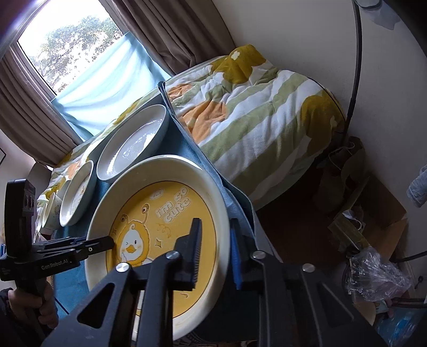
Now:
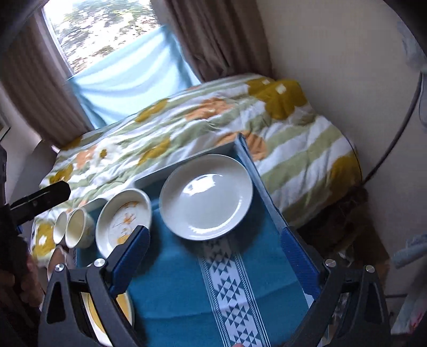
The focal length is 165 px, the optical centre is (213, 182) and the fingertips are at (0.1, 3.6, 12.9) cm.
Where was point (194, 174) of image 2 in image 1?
[131, 132]
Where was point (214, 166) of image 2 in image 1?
[146, 119]
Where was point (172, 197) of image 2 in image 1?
[110, 157]
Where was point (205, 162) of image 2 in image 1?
[138, 118]
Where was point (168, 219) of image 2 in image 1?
[101, 172]
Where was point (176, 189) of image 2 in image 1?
[115, 150]
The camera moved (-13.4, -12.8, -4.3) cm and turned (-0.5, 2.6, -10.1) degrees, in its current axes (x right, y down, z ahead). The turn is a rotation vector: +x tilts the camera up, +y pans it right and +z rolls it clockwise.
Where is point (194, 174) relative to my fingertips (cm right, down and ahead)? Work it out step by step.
In image 1: (131, 132)
Lens distortion: too large to triangulate
Depth by eye ≈ 35.1 cm
Right of the camera = (x − centre x) × depth ÷ focal length = (194 − 213) × 35.1 ÷ 165 = -4.0 cm
Down from the camera = (y − centre y) × depth ÷ focal length = (174 − 182) × 35.1 ÷ 165 = -1.7 cm
Offset = (right, down, depth) − fingertips = (-4.0, -1.7, 35.1) − (0.1, 3.6, 12.9) = (-4.1, -5.3, 22.2) cm
Between the fingers? no
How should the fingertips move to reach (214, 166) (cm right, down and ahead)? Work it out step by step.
In image 1: (146, 119)
Lens distortion: too large to triangulate
Depth by eye ≈ 34.2 cm
Right of the camera = (x − centre x) × depth ÷ focal length = (214 − 213) × 34.2 ÷ 165 = 0.2 cm
Down from the camera = (y − centre y) × depth ÷ focal length = (166 − 182) × 34.2 ÷ 165 = -3.3 cm
Offset = (right, down, depth) − fingertips = (0.2, -3.3, 34.2) − (0.1, 3.6, 12.9) = (0.1, -6.9, 21.3) cm
Between the fingers? no
